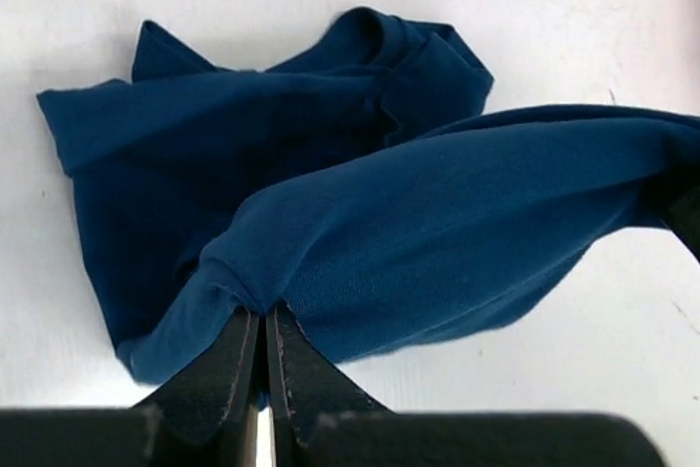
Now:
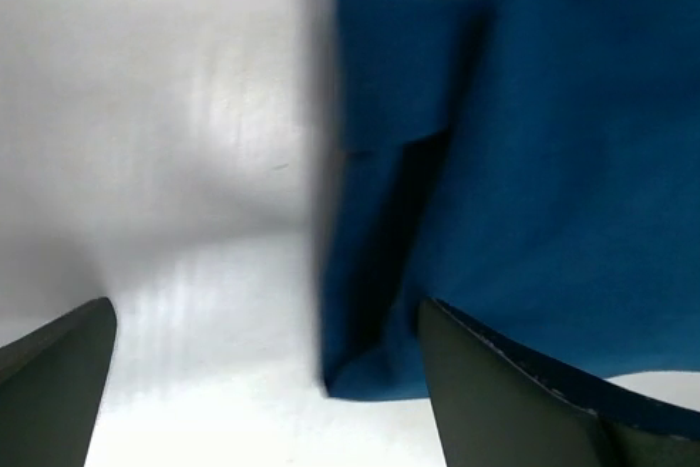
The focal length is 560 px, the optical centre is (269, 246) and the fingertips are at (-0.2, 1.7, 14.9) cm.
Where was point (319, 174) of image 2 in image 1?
[69, 196]
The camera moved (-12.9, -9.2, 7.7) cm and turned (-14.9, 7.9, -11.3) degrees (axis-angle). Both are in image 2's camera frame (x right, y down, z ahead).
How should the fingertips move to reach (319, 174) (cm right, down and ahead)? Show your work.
Same point in image 1: (69, 196)
Lens distortion: small
With the camera's turn undone = (69, 196) rotated by (14.9, -7.9, 11.3) degrees = (-10, -19)
Disparity in x = -10 - 319 = -329 px
Pixels from centre = -10 - 269 = -279 px
Depth = (focal length · move right - pixels from centre · move ahead) / disparity = (560 · (-12.9) - (-279) · 7.7) / (-329) = (-7224 - (-2148.3)) / (-329) = -5075.7 / (-329) = 15.4 cm
Right of the camera = (x - centre x) · depth / focal length = (319 - 269) · 15.4 / 560 = 1.4 cm
Down from the camera = (y - centre y) · depth / focal length = (174 - 246) · 15.4 / 560 = -2.0 cm
From the fingertips = (right, down, depth) - fingertips = (1.4, -2.0, 15.4) - (-0.2, 1.7, 14.9) = (1.6, -3.7, 0.5) cm
If I closed now, would that point be between the fingertips? no
